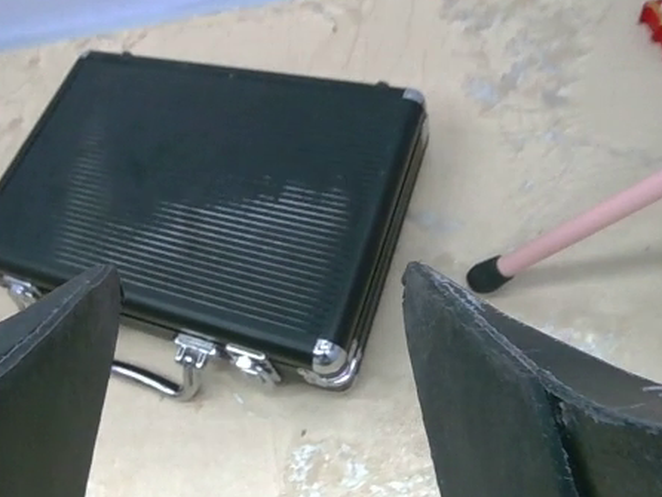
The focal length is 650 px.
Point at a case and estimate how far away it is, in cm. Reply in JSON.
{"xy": [205, 175], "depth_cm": 44.7}
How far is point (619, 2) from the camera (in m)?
0.519
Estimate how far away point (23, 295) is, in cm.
45.8
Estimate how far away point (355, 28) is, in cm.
57.5
